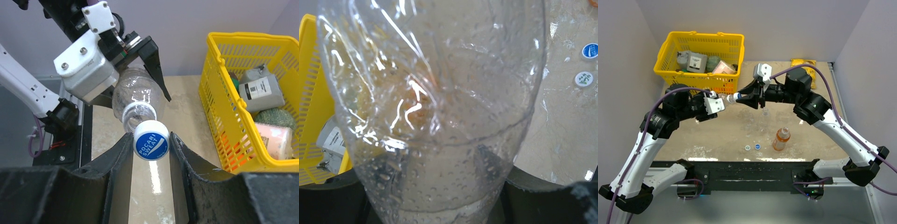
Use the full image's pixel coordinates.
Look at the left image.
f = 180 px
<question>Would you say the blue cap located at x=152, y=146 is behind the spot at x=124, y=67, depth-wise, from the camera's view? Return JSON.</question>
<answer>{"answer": false}</answer>
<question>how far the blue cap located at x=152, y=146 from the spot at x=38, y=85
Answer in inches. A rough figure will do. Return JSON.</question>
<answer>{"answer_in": 17}</answer>
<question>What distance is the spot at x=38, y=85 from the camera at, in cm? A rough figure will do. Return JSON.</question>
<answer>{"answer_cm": 44}</answer>
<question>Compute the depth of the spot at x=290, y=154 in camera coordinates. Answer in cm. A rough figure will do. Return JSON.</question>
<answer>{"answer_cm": 48}</answer>
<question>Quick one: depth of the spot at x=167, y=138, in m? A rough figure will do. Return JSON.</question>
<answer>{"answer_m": 0.14}</answer>
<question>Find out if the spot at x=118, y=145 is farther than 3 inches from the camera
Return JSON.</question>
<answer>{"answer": true}</answer>
